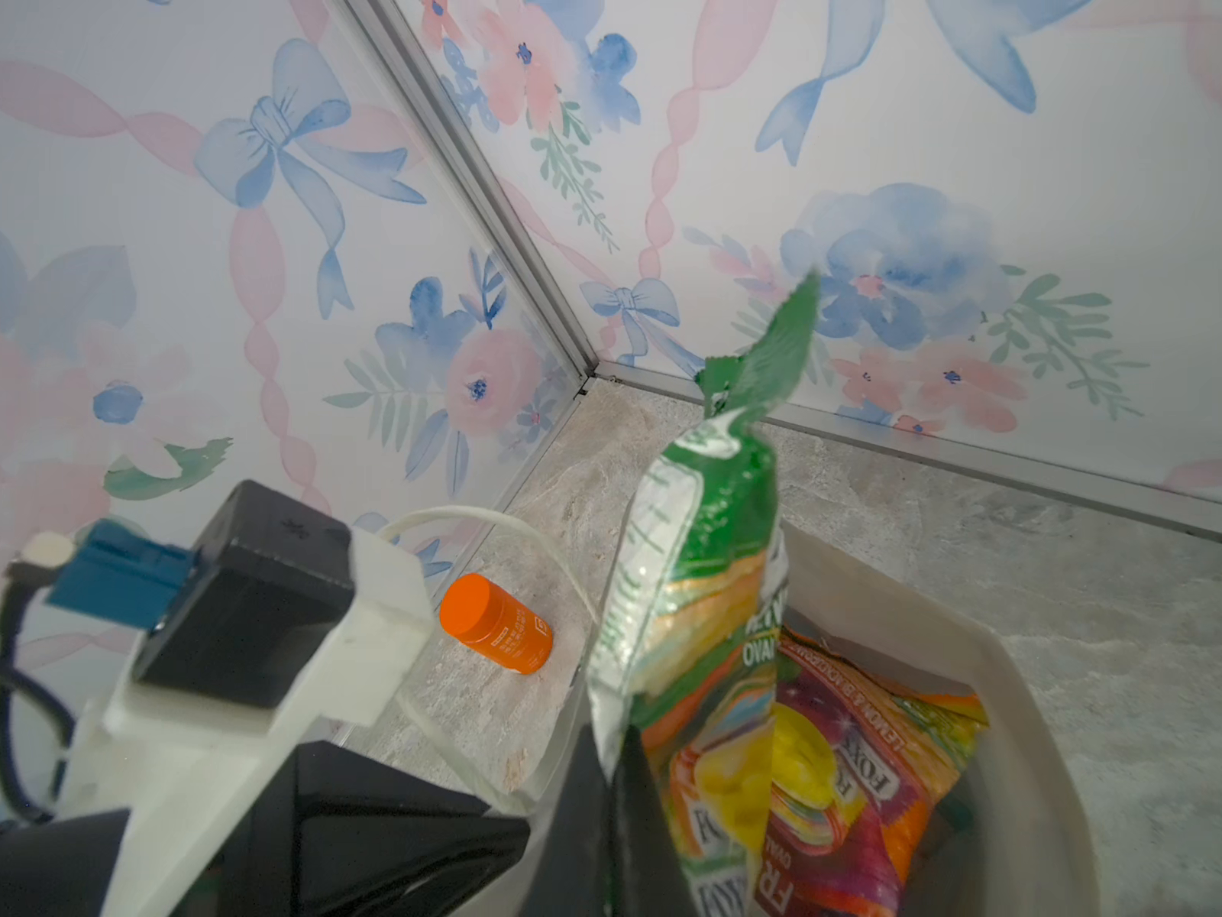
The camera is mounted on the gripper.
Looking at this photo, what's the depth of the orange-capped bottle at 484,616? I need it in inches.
16
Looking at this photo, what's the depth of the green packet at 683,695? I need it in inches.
3
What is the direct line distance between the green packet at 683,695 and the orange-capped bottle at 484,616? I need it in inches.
14
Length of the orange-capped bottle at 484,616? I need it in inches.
4
